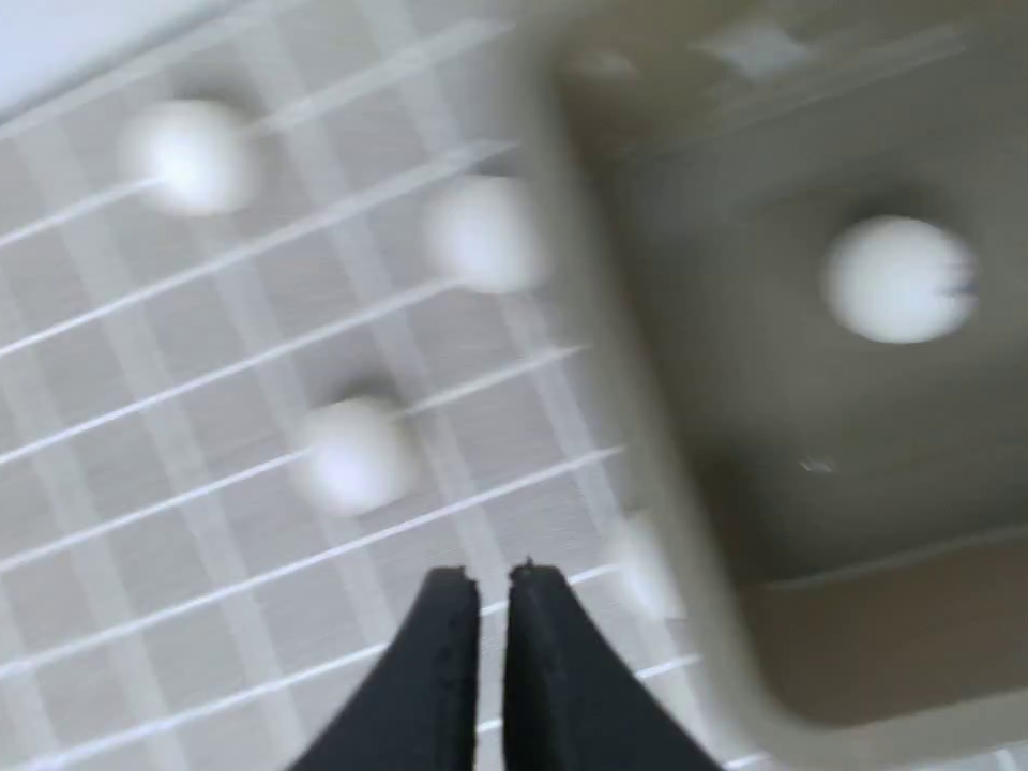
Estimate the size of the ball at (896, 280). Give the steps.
Real size ≈ 4.8 cm
Edge pixels: (824, 280), (972, 280)
Size in the image = 972 - 824 = 148 px
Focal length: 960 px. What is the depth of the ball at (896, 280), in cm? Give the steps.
Depth = focal length · real size / size in the image = 960 · 4.8 / 148 = 31.1 cm
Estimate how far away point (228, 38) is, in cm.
35.5
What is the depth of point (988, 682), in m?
0.251
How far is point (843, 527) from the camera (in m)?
0.331
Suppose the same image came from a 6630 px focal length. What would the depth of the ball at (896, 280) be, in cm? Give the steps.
Depth = focal length · real size / size in the image = 6630 · 4.8 / 148 = 215.0 cm
